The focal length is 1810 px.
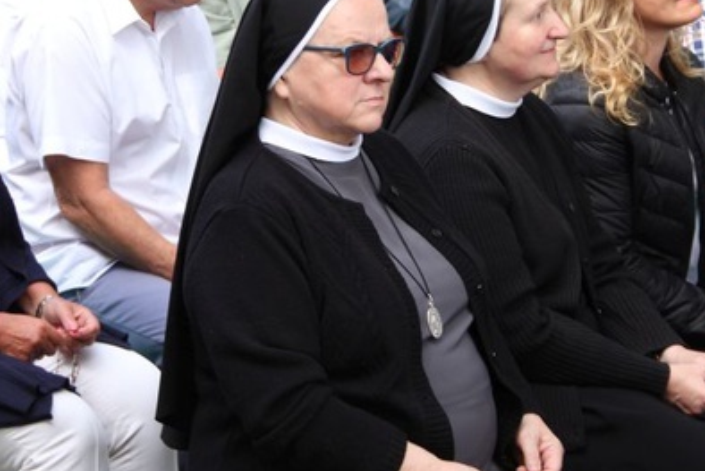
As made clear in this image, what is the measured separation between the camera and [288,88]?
3639 millimetres

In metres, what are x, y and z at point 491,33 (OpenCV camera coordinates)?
(0.33, -0.47, 4.24)

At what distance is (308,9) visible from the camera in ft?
11.9

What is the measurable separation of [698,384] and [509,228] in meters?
0.61

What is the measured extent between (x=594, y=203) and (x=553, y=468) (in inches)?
43.8

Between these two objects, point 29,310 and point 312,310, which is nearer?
point 312,310

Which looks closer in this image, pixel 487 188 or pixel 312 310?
pixel 312 310

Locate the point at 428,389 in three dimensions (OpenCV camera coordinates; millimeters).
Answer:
(150, 304, 3582)

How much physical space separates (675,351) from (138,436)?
1.30m

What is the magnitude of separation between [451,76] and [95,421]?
1174 mm

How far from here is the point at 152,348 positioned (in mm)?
4708

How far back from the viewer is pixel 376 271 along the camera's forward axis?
3.54 m

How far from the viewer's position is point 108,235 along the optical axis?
471 centimetres

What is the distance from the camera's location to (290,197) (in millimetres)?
3509

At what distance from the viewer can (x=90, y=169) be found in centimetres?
470

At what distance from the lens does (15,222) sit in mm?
4407

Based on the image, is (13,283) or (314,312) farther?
(13,283)

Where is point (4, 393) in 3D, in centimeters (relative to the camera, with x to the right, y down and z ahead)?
(-76, 34, 397)

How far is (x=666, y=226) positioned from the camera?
15.5ft

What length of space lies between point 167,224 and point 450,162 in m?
1.08

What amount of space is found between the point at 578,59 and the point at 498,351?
3.85 feet
